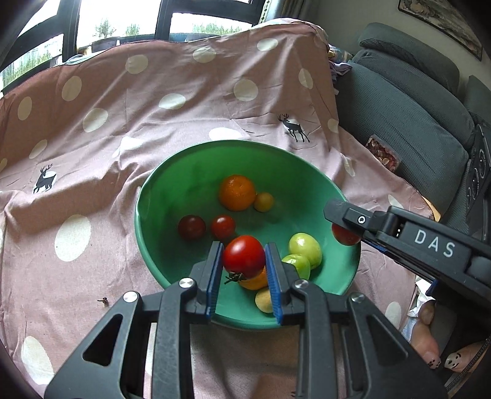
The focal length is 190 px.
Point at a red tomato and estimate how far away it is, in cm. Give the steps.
Location: (244, 257)
Opposite edges: (238, 273), (252, 236)
Size in pixels = √((252 − 238)² + (273 − 236)²) = 40 px
Physical size ≈ 2.5 cm
Depth = focal length × physical size ÷ size in pixels = 190 × 2.5 ÷ 40 = 11.9 cm
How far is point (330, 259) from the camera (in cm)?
18.0
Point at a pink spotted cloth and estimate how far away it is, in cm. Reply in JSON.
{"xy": [94, 123], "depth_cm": 29.7}
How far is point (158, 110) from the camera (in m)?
0.365
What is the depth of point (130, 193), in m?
0.195
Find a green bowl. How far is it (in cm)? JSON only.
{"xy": [183, 186], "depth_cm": 21.3}
